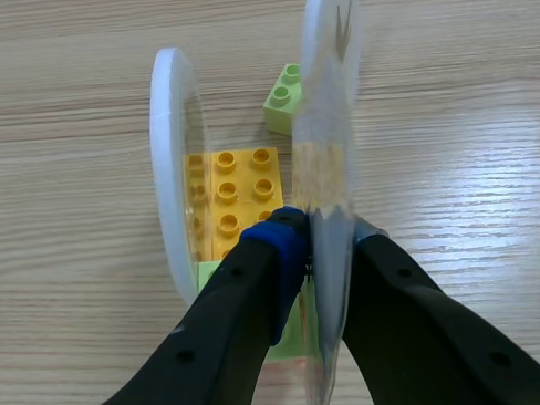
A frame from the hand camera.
The yellow brick at (231,195) sits 0.21 m from the camera.
The image puts the surface at (145,378) at a depth of 0.07 m.
The surface at (378,196) sits 0.22 m from the camera.
In camera coordinates, the surface at (120,122) has a depth of 0.26 m.
The z-distance from the camera to the surface at (90,93) is 0.27 m.
